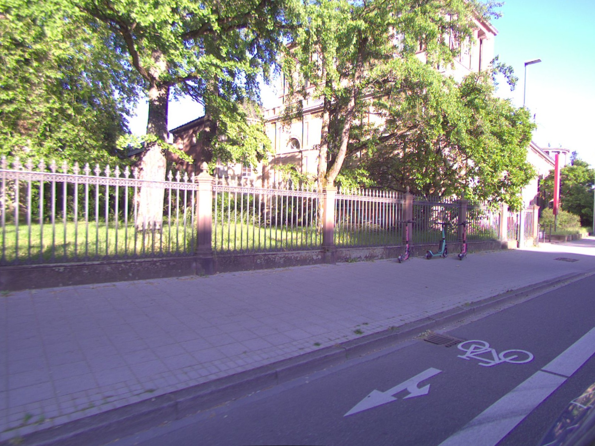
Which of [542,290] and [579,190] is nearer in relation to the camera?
[542,290]

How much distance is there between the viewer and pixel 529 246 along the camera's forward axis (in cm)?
1784

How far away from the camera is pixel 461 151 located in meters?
17.1

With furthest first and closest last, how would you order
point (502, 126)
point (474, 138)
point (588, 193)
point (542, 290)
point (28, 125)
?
point (588, 193) → point (28, 125) → point (502, 126) → point (474, 138) → point (542, 290)

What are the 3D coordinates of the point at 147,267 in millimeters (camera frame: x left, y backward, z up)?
(2874, -6998, -812)

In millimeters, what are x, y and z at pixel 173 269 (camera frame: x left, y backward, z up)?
(2486, -7319, -900)

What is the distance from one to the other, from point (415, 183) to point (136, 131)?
50.4 ft

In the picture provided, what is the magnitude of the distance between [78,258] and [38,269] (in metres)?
0.60

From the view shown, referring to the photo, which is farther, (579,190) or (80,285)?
(579,190)

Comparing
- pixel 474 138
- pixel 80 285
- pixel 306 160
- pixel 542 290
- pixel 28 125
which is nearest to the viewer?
pixel 80 285

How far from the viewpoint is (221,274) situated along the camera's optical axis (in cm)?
767

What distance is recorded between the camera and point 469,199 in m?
15.7

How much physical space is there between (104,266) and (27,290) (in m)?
1.18

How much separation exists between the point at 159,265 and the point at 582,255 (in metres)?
16.3

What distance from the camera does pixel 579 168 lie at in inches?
1794

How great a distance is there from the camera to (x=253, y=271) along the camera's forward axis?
8.21 m

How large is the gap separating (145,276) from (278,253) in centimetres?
316

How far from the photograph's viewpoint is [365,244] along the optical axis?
12856 millimetres

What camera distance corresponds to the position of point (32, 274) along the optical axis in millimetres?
5841

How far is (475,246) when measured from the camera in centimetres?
1519

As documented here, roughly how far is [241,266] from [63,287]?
138 inches

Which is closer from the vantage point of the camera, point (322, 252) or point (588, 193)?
point (322, 252)

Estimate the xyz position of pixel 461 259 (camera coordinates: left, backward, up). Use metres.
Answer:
(-5.21, -11.97, -1.13)
